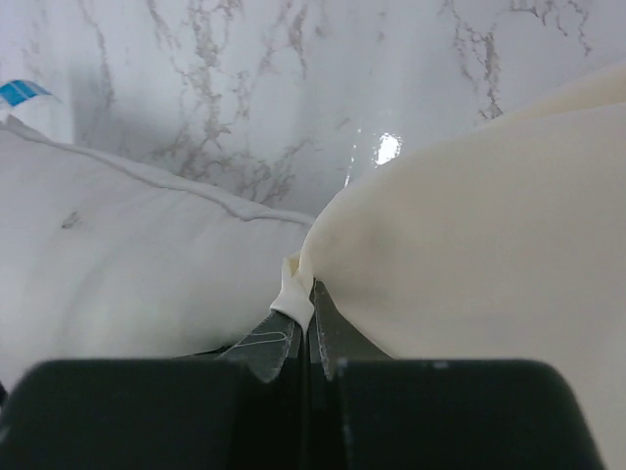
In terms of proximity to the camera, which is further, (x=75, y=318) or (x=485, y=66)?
(x=485, y=66)

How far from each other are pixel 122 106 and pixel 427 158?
0.37 m

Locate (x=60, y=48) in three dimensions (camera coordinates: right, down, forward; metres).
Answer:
(-0.312, -0.233, 0.470)

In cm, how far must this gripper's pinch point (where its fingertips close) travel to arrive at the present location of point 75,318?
13.7

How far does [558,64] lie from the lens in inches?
8.88

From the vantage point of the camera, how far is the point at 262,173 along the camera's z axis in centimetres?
35.4

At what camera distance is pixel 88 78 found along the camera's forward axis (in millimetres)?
455

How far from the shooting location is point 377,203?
206 millimetres

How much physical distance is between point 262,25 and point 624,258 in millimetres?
307

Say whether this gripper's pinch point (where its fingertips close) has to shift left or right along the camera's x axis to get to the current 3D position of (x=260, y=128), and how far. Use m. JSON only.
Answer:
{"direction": "left", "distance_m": 0.043}

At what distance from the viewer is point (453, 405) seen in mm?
31

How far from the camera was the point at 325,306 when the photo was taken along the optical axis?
0.370ft

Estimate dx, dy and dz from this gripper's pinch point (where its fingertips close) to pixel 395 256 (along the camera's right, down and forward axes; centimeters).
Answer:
(5.1, -0.9, 7.3)

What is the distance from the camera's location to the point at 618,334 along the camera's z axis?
0.703 feet

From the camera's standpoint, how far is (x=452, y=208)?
0.23 metres

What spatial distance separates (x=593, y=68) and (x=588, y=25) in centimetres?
2.3

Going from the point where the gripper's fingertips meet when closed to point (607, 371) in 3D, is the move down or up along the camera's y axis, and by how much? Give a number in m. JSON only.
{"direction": "down", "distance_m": 0.057}

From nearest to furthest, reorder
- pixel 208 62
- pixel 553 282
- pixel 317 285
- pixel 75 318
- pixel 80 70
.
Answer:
1. pixel 317 285
2. pixel 75 318
3. pixel 553 282
4. pixel 208 62
5. pixel 80 70

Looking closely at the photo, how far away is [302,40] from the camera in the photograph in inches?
12.00

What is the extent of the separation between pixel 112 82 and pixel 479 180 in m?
0.41

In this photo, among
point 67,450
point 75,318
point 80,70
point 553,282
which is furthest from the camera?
point 80,70

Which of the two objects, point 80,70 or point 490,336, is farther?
point 80,70

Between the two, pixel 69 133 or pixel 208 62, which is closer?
pixel 208 62

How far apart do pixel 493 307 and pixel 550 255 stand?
0.147 ft

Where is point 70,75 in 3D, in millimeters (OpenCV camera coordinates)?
(-299, -199, 471)

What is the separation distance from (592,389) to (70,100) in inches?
23.55

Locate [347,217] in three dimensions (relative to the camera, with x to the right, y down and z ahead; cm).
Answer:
(1.8, -0.9, 19.3)
